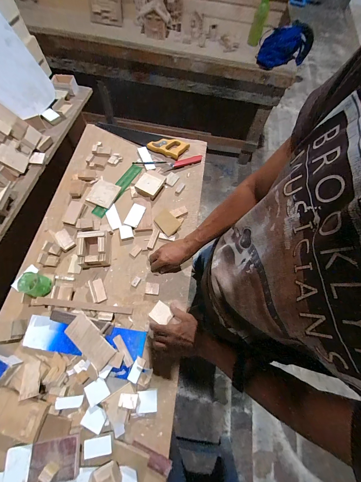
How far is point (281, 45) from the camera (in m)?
1.058
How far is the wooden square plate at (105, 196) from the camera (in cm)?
71.2
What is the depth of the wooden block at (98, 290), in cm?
57.5
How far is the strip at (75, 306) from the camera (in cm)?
54.8
